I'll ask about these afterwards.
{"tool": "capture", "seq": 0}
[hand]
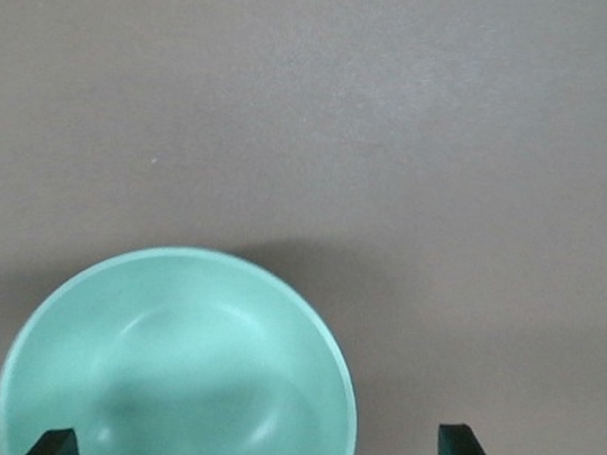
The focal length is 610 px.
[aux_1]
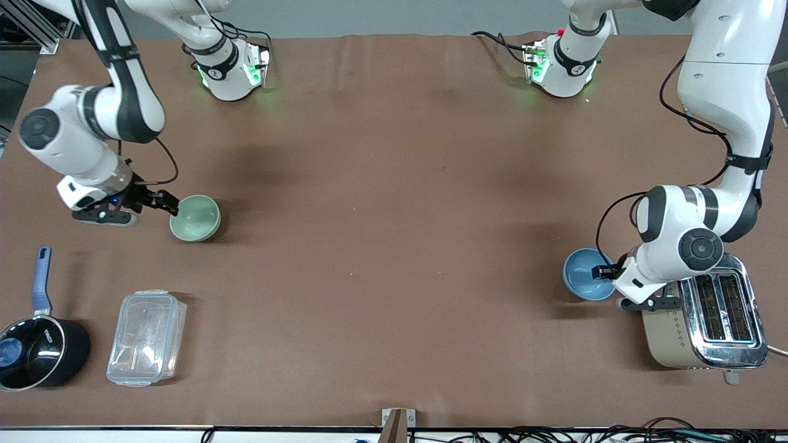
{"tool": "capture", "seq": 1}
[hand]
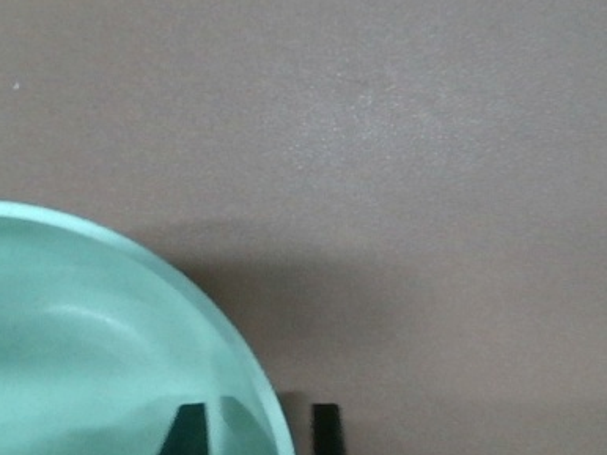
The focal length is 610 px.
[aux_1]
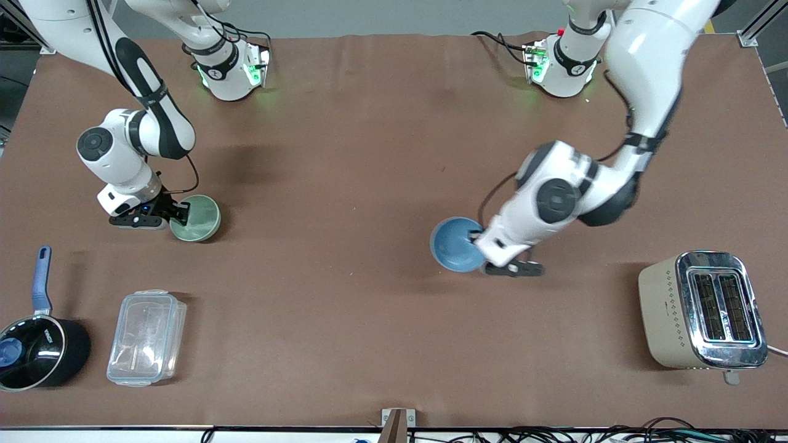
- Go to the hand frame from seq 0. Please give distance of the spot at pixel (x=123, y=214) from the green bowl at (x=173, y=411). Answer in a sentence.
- The real-world distance between the spot at pixel (x=123, y=214) and the green bowl at (x=173, y=411) is approximately 9.0 centimeters.
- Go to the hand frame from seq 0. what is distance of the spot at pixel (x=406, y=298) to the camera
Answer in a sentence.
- The distance from the camera to the spot at pixel (x=406, y=298) is 27.3 centimeters.
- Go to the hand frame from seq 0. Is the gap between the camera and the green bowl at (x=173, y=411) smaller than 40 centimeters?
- yes
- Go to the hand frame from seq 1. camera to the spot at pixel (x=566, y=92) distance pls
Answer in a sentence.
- From where the picture was taken, the spot at pixel (x=566, y=92) is about 17.4 centimeters away.
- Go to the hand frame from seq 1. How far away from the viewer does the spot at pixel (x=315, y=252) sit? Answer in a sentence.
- The camera is separated from the spot at pixel (x=315, y=252) by 17.1 centimeters.
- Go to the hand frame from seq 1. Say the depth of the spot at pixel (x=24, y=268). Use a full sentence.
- The distance between the camera and the spot at pixel (x=24, y=268) comes out to 14.8 centimeters.
